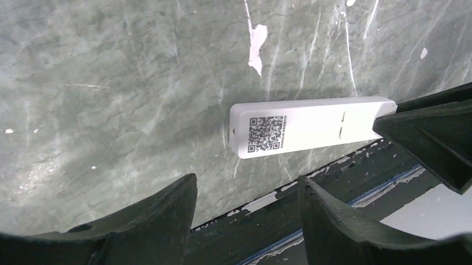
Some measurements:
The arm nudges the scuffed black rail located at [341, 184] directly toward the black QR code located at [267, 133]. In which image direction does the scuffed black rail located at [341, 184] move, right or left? left
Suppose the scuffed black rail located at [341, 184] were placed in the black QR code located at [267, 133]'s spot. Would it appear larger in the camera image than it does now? yes
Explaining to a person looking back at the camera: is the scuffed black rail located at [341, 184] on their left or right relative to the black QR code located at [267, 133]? left
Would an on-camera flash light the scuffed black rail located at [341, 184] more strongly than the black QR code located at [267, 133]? no
